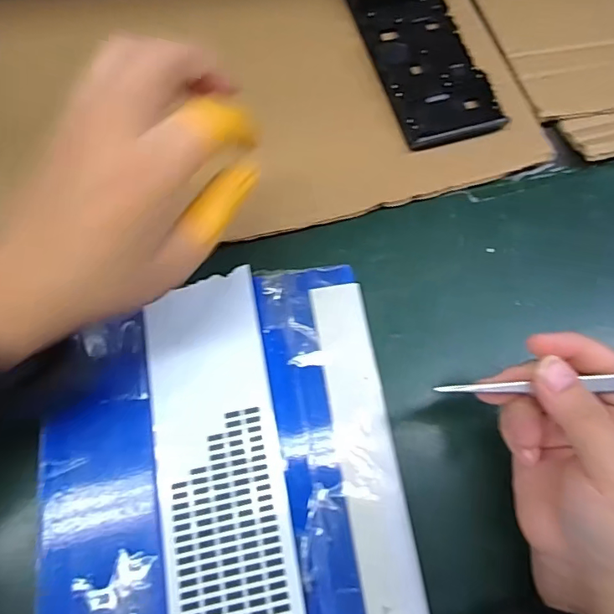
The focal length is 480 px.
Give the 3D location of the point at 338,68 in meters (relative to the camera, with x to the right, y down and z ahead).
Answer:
(0.025, -0.187, 0.365)

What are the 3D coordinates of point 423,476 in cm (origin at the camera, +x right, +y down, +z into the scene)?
(6.8, 9.8, 27.9)

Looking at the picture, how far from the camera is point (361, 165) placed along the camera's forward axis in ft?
1.101

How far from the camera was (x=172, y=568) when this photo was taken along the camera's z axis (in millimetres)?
254

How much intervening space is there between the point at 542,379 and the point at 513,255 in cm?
13.6

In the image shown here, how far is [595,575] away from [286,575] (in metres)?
0.143

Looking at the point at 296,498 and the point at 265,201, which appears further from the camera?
the point at 265,201

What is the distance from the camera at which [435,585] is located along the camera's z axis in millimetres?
258

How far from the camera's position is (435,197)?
0.332m

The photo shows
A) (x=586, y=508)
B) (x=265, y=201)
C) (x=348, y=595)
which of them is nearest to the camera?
(x=586, y=508)

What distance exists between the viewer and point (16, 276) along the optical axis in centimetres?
18.4

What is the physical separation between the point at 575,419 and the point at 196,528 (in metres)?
0.195

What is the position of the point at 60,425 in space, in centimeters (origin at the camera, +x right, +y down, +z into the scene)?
(-13.7, 6.5, 28.0)

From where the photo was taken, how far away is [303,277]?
30.9cm

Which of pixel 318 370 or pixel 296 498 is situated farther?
pixel 318 370

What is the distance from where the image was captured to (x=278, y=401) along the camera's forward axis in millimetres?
279

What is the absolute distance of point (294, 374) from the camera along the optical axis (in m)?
0.287

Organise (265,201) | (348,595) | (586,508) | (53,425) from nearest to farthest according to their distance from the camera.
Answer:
1. (586,508)
2. (348,595)
3. (53,425)
4. (265,201)

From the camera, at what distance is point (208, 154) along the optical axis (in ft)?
0.623

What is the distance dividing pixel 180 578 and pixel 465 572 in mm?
149

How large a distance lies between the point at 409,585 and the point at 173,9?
460 mm

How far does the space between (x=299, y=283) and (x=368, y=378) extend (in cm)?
7.4

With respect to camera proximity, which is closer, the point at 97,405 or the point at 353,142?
the point at 97,405
